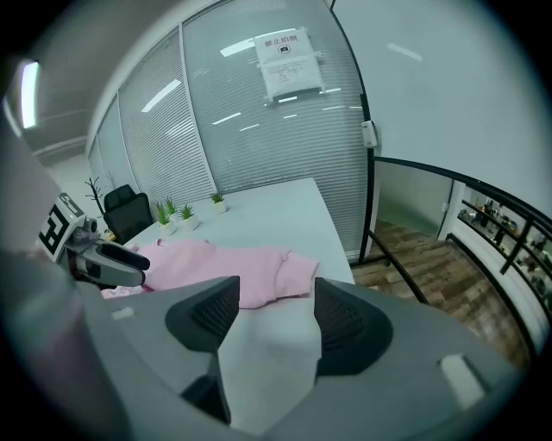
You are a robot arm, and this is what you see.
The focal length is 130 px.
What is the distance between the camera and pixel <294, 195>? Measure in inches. 18.8
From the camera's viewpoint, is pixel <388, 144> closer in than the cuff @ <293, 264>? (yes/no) no
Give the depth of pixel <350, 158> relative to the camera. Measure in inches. 27.3
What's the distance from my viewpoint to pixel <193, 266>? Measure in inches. 8.6
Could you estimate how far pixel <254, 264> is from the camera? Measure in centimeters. 20.9
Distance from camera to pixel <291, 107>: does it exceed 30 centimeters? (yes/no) yes
